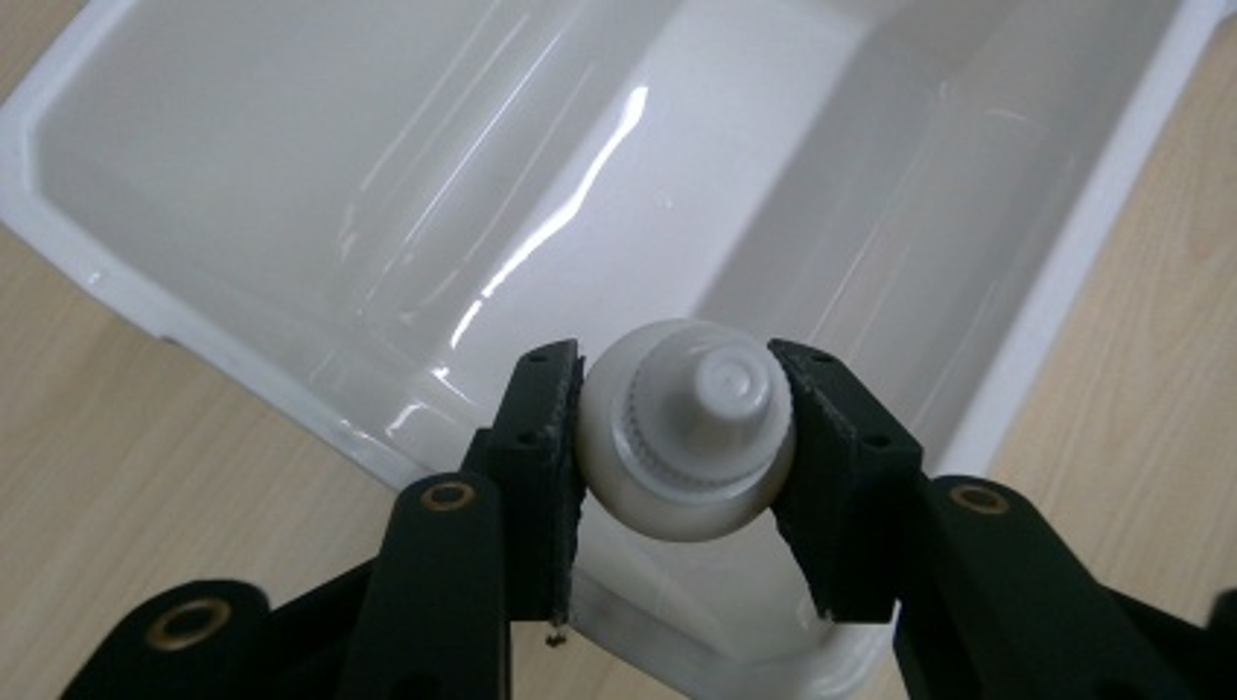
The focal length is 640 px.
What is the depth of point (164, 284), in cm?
11.4
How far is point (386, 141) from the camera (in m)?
0.227
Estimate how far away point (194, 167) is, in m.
0.155
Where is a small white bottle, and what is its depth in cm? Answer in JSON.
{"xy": [687, 444], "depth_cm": 8.0}
